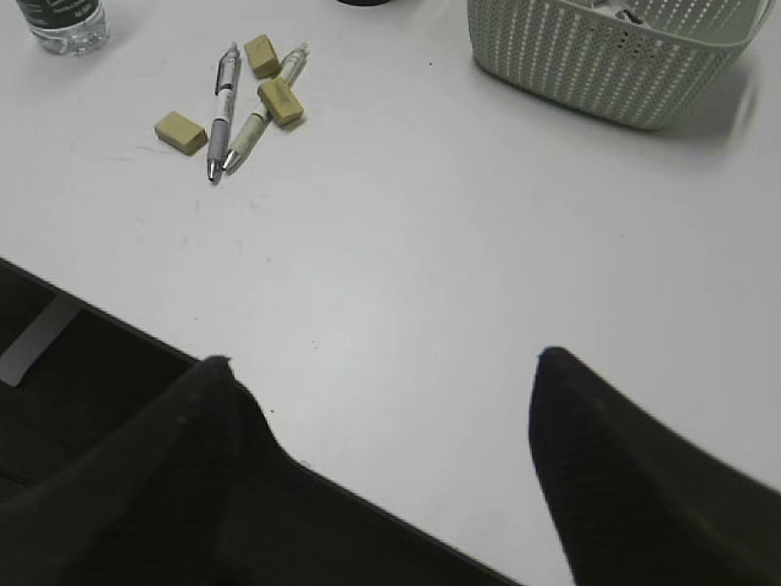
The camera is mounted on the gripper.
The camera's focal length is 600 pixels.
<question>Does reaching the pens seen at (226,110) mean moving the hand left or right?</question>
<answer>Easy: left.</answer>
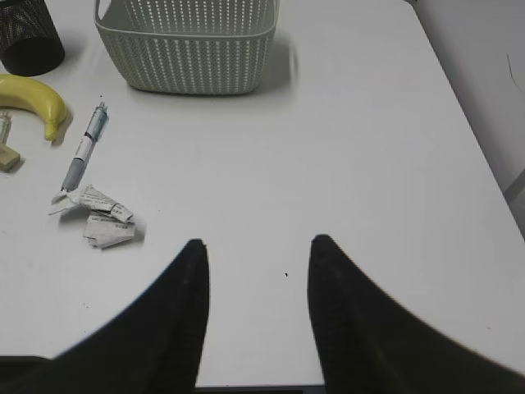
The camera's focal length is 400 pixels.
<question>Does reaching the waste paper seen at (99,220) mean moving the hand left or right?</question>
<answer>Easy: left.</answer>
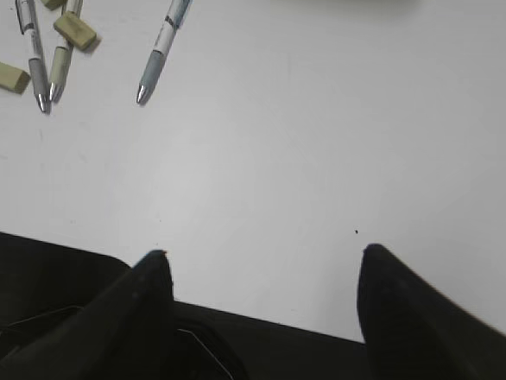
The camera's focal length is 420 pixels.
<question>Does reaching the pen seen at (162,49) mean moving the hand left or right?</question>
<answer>Easy: left.</answer>
